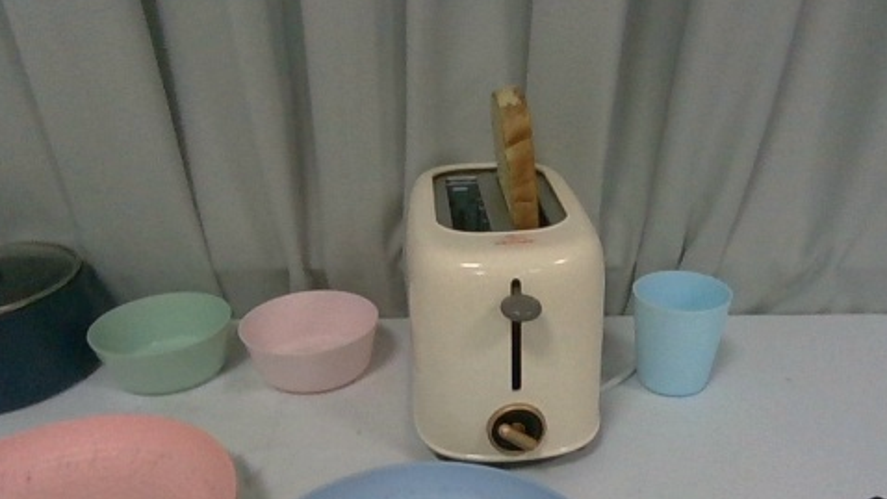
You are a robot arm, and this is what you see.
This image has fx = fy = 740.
Query: Could the gripper sweep through the whole left half of the photo and hit the green bowl near (156, 331)? Answer in JSON.
Result: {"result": "yes"}
Query: Which side should I shove the green bowl near (156, 331) from, left or right, so it slides out of the frame across the closer side edge? Answer in JSON.
Result: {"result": "right"}
